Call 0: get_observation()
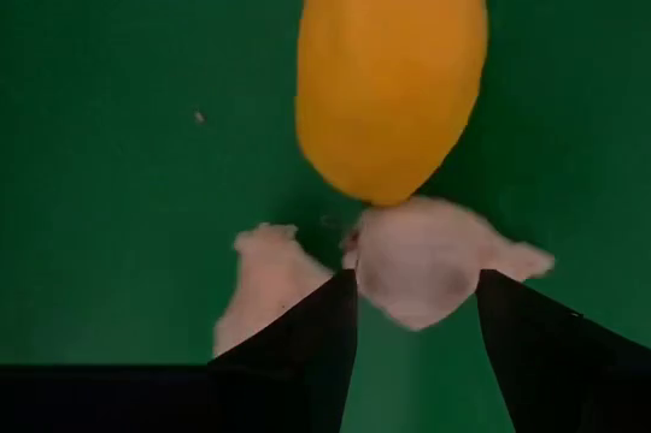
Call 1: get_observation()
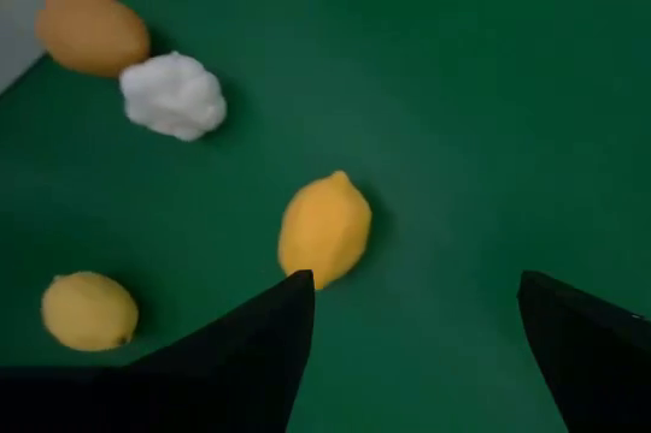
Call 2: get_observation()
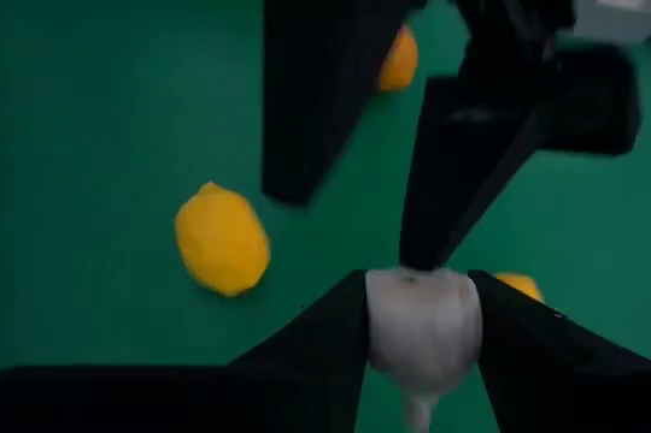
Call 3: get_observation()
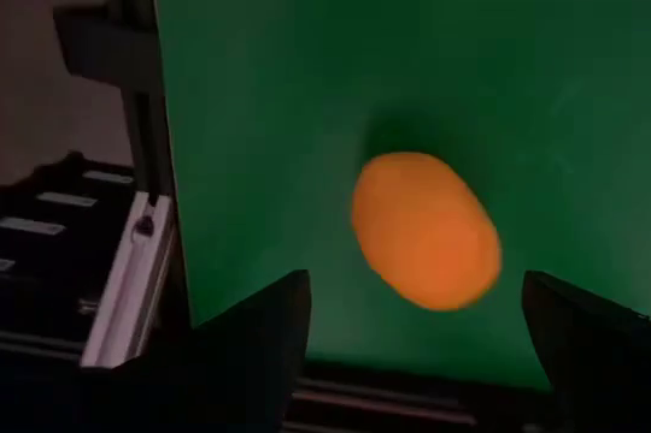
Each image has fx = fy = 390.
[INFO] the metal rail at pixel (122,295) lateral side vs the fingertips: left
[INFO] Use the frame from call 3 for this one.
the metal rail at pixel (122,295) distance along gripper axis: 8.6 cm
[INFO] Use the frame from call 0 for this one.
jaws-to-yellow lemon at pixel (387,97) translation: left 1.0 cm, up 5.0 cm, back 0.9 cm
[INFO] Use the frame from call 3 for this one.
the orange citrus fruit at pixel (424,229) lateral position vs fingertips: right 0.5 cm
